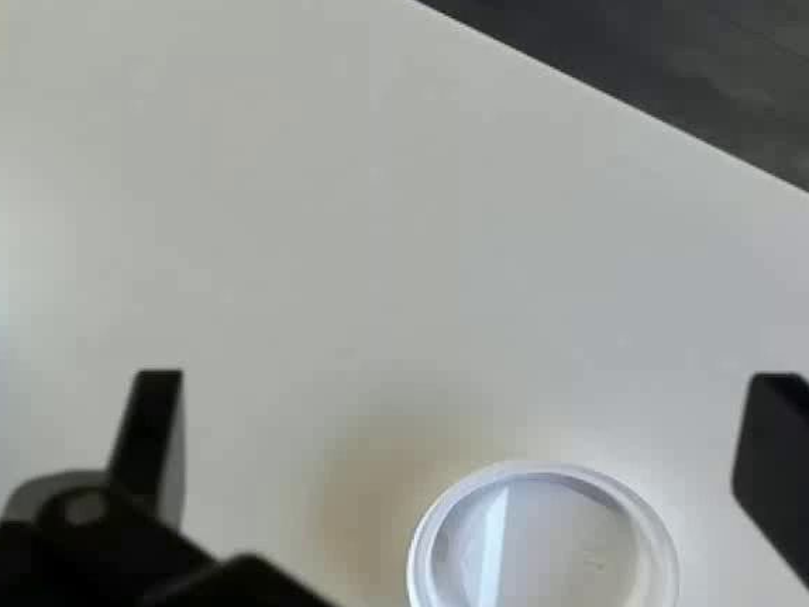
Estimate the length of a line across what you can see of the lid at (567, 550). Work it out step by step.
Real size: about 9.6 cm
Endpoints: (408, 550), (675, 550)
Apparent size = 675 - 408 = 267 px
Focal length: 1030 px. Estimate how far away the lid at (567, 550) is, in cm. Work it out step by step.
Distance = focal length * real size / apparent size = 1030 * 9.6 / 267 = 37.0 cm
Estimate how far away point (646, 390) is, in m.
0.37
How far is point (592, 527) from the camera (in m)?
0.38
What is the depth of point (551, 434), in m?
0.38
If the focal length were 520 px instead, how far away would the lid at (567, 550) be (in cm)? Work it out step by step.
Distance = focal length * real size / apparent size = 520 * 9.6 / 267 = 18.7 cm
